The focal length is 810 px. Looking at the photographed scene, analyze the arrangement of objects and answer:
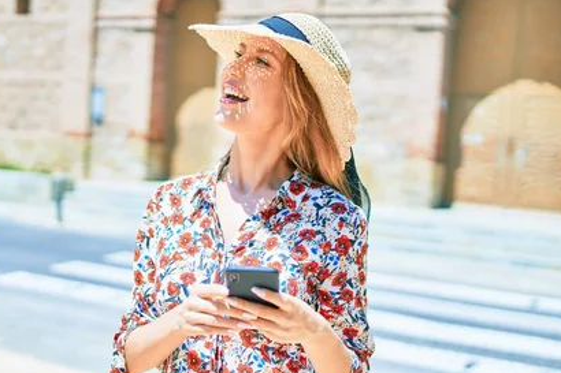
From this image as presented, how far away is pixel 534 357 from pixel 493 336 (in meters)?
0.68

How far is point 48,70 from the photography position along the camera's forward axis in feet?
61.4

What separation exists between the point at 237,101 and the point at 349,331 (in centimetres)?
62

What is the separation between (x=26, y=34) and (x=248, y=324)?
1867 centimetres

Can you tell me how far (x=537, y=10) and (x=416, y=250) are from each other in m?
5.22

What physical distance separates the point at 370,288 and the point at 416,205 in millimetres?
5340

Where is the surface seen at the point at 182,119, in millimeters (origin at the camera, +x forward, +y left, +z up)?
(17814, 2133, 1462)

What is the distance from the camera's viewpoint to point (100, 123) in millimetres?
18056

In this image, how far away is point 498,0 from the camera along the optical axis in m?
14.5

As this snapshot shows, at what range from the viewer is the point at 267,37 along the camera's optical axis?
6.56 ft

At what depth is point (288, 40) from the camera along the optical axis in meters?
1.93

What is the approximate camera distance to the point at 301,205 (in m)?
1.98

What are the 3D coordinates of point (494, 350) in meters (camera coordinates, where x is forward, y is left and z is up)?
(7.03, -1.88, -1.44)

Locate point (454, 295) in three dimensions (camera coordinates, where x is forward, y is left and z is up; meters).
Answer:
(9.29, -2.02, -1.27)

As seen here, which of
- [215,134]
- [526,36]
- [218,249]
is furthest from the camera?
[215,134]

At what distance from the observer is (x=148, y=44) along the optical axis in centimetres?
1746

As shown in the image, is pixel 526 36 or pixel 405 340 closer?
pixel 405 340

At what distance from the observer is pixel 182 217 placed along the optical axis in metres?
2.03

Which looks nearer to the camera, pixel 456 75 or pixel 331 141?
pixel 331 141

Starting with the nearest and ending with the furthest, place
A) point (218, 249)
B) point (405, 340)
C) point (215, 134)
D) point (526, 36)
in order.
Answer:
point (218, 249) → point (405, 340) → point (526, 36) → point (215, 134)

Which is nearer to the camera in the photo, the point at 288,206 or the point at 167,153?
the point at 288,206

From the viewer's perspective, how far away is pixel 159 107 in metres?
17.7

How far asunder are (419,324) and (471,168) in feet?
24.6
